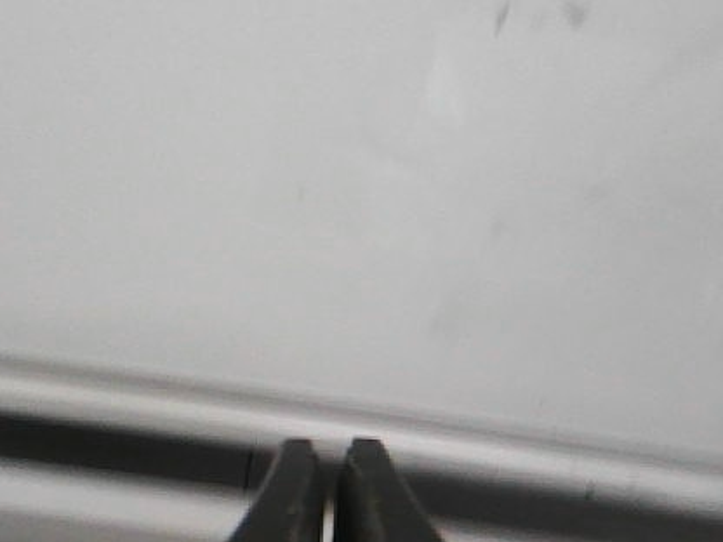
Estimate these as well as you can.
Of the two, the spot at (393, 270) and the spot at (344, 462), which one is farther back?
The spot at (393, 270).
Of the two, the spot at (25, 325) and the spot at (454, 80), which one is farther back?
The spot at (25, 325).
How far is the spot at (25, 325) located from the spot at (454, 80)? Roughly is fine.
About 142 millimetres.
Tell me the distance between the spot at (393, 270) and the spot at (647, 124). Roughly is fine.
About 77 millimetres.
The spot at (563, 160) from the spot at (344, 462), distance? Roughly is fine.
About 145 millimetres.
